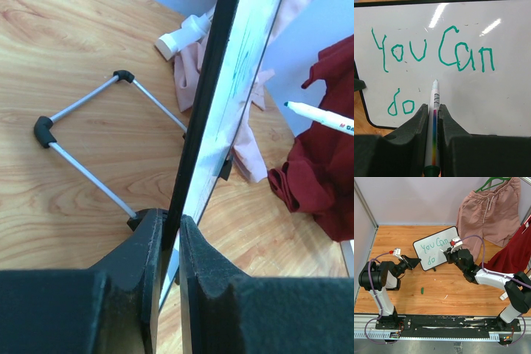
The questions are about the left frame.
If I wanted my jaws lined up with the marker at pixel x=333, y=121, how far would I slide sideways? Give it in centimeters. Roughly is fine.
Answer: I'd say 11 centimeters to the right.
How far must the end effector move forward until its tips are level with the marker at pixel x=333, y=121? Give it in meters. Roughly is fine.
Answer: Roughly 0.10 meters.
